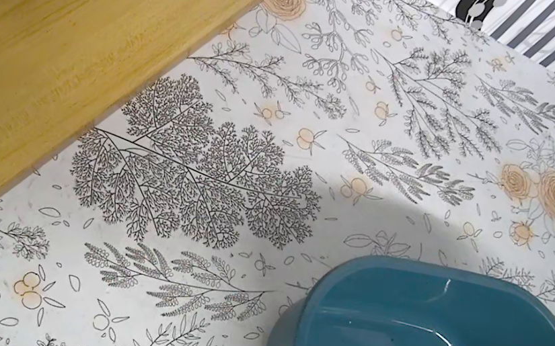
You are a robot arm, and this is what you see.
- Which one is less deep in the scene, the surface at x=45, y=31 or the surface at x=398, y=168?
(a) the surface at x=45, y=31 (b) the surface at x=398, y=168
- (a) the surface at x=45, y=31
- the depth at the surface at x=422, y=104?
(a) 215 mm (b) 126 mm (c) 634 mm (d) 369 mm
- (d) 369 mm
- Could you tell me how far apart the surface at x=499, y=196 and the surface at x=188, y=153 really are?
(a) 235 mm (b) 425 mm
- (a) 235 mm
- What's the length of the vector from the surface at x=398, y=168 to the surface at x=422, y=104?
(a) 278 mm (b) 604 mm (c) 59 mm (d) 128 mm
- (c) 59 mm
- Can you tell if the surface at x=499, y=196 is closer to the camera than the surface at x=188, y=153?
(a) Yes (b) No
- (b) No
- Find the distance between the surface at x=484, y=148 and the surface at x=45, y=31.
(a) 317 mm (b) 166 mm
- (a) 317 mm
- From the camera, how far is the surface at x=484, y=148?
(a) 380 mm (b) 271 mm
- (a) 380 mm
